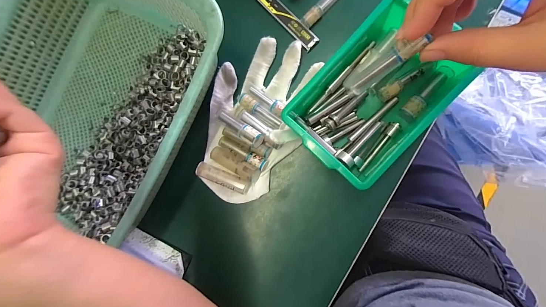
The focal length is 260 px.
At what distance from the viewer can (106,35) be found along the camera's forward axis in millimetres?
311

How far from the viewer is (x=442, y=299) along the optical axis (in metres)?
0.299

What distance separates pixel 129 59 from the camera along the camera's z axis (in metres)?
0.314

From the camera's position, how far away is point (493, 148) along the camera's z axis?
50.3 centimetres

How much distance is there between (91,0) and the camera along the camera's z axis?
0.986 feet

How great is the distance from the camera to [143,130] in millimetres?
279

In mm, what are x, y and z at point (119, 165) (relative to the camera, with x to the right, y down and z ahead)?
(-171, 14, 289)

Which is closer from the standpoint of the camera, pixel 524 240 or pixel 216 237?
pixel 216 237

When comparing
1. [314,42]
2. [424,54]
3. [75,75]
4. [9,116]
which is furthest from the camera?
[75,75]

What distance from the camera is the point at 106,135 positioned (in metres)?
0.295

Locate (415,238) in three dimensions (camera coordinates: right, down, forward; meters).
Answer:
(0.180, 0.107, 0.324)

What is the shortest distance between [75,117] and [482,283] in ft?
1.735

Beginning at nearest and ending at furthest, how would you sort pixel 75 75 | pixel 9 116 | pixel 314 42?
pixel 9 116
pixel 314 42
pixel 75 75

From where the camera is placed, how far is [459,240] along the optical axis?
319 mm

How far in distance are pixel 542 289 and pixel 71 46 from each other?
3.979 feet

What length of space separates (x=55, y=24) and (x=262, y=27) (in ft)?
0.755

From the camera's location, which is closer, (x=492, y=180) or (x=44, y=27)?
(x=44, y=27)

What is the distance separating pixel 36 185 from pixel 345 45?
0.232m

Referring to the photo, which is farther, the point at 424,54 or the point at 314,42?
the point at 314,42

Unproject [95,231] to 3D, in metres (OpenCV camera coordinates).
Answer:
(-0.173, 0.076, 0.252)

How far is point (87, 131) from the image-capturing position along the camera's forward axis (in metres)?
0.313

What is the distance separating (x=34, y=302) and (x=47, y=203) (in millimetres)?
49

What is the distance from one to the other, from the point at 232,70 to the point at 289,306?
0.264 m
